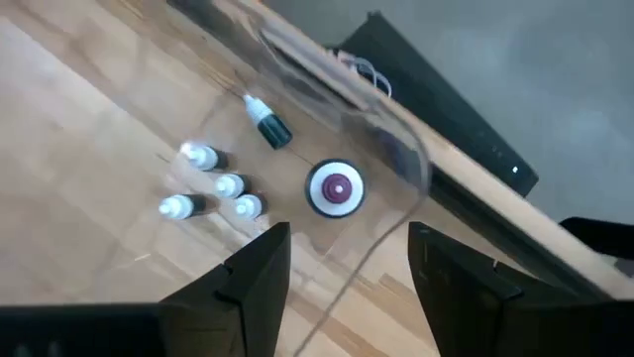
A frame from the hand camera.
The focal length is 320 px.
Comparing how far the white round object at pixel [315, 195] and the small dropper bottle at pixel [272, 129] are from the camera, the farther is the small dropper bottle.
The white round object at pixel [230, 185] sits 22.0cm from the camera.
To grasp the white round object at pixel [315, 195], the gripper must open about 2.8cm.
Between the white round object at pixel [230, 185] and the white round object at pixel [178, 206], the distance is 3.9cm.
